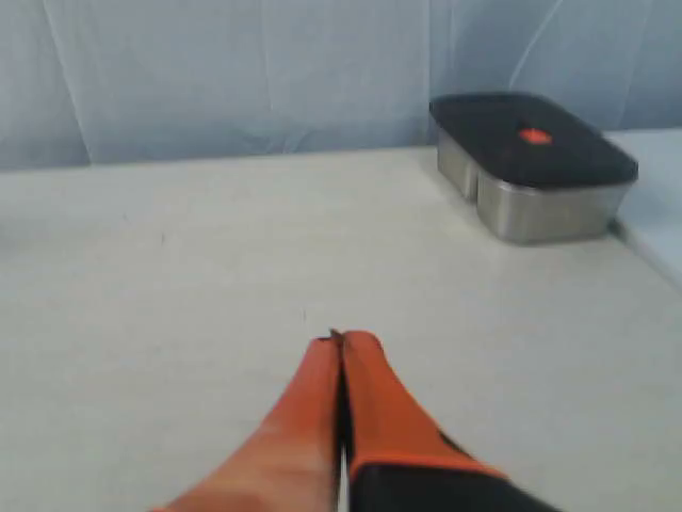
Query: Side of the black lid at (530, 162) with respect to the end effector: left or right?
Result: Right.
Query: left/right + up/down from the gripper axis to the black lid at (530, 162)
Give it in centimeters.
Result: Right 18.3 centimeters; down 3.6 centimeters.
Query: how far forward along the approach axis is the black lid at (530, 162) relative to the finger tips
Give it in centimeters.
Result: 38.8 centimeters.
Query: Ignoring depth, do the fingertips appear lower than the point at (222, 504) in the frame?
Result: No.
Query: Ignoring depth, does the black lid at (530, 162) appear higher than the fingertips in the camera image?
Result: Yes.
